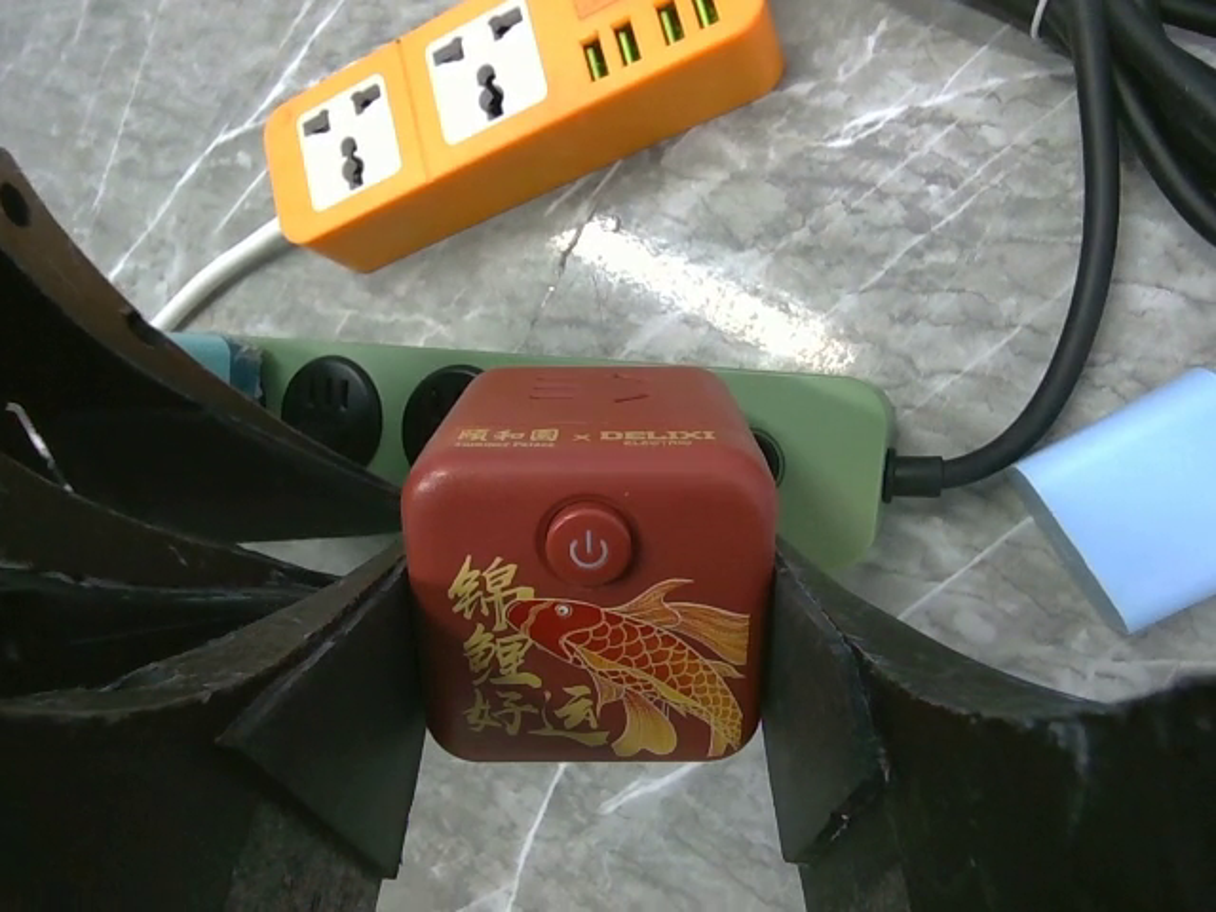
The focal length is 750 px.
I need the green power strip located at (823, 439) at the orange power strip located at (513, 105). Do I move it left or right in the picture? Answer: Left.
Up or down in the image: which way must the green power strip located at (823, 439) move to reach the orange power strip located at (513, 105)? Answer: Up.
The green power strip located at (823, 439) is where the red cube adapter located at (589, 570) has to end up. Which way does it move, left or right? Answer: Right.
Which is it for the red cube adapter located at (589, 570) to reach the orange power strip located at (513, 105): farther from the camera, or closer to it? Answer: Farther.
Suppose the red cube adapter located at (589, 570) doesn't move. Would the green power strip located at (823, 439) have to travel farther from the camera or closer to the camera to reach it? Answer: Closer.
The orange power strip located at (513, 105) stays where it is. Does the red cube adapter located at (589, 570) need to move up or down in the image to get there? Answer: Up.
